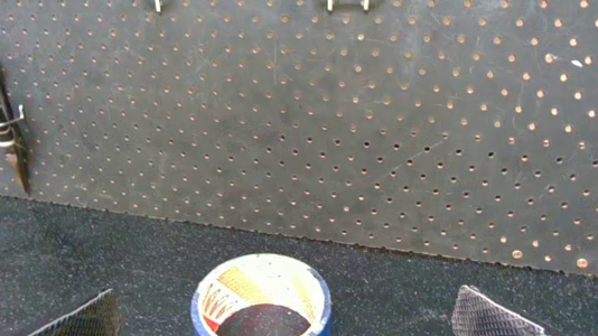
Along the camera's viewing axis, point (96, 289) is 12.2 inches out.
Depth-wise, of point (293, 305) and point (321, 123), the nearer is point (293, 305).
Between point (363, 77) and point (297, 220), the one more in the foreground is point (363, 77).
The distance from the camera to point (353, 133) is 13.1 inches.
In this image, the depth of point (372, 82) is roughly 12.4 inches.
